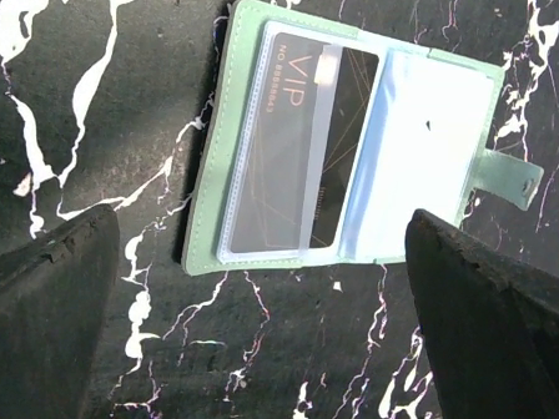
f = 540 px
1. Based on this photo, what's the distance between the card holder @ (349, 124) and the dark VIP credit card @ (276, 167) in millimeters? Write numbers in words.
Thirty-seven millimetres.
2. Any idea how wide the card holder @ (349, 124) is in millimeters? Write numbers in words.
One hundred millimetres.
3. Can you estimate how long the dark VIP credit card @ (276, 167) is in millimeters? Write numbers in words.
Eighty-four millimetres.
